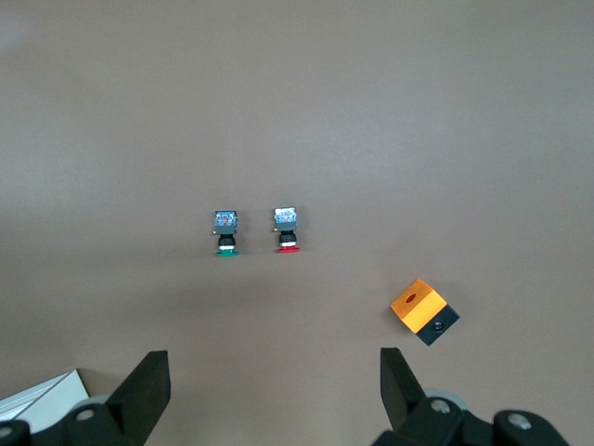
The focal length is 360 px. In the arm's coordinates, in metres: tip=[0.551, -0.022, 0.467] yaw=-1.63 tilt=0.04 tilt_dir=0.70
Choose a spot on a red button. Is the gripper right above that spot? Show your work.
Red button: pixel (286, 229)
Where the gripper would land: (297, 234)
Error right in the image ≈ -0.019 m
Error up in the image ≈ 0.014 m
Image right, in the arm's axes = (cos(yaw), sin(yaw)) = (cos(-1.63), sin(-1.63)) = (-0.059, -0.998)
Image up, in the arm's axes = (-sin(yaw), cos(yaw)) = (0.998, -0.059)
Move = error right * image right + error up * image up = -0.019 * (-0.059, -0.998) + 0.014 * (0.998, -0.059) = (0.015, 0.018) m
Target = tip + move = (0.551, -0.022) + (0.015, 0.018) = (0.566, -0.004) m
Distance to move = sqrt(0.015^2 + 0.018^2) = 0.023 m
Lined up (within 0.02 m)? 0.023 >= 0.02, so no
